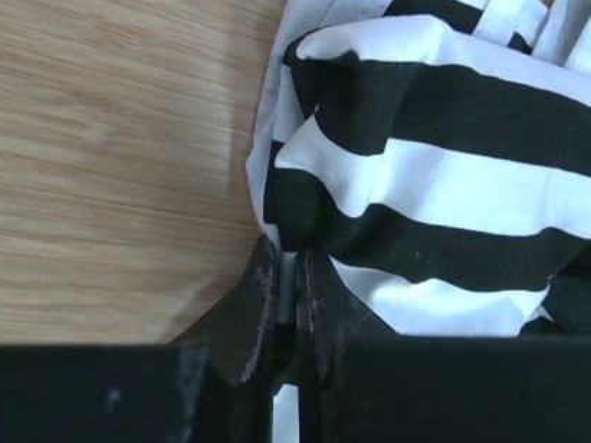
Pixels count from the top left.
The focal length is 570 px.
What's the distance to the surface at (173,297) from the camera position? Somewhere near 14.8 cm.
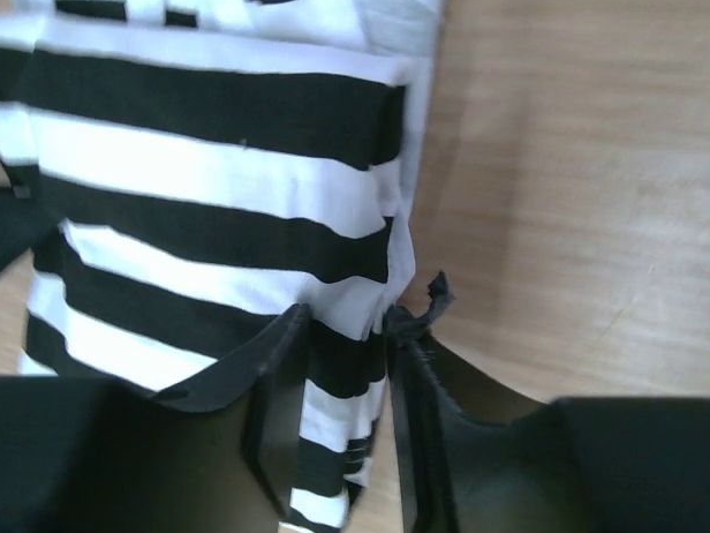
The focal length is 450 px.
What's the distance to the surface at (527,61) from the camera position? Somewhere near 11.3 cm.
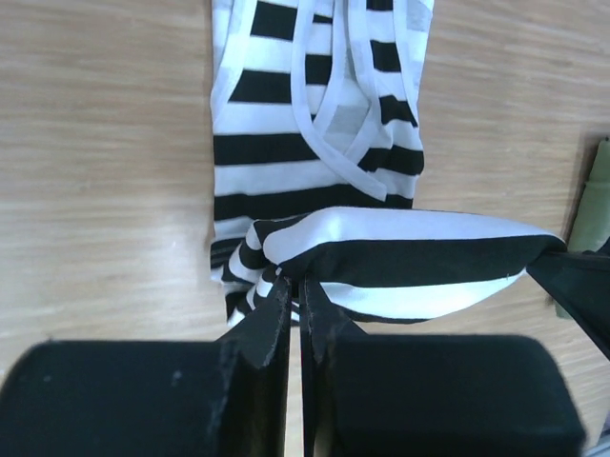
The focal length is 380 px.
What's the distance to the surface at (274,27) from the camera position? Somewhere near 22.8 cm.
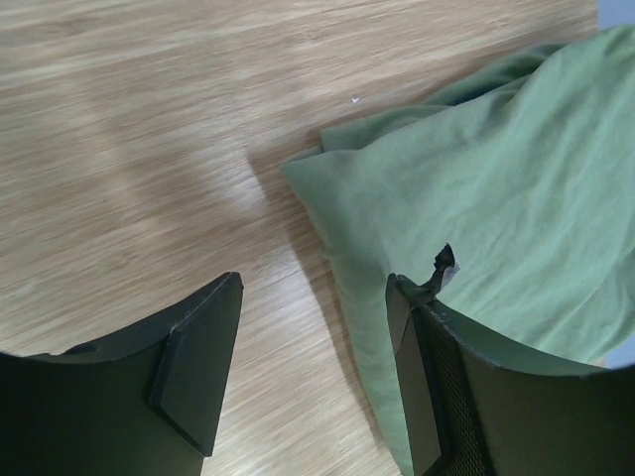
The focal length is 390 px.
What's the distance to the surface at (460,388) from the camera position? Somewhere near 7.5 cm.
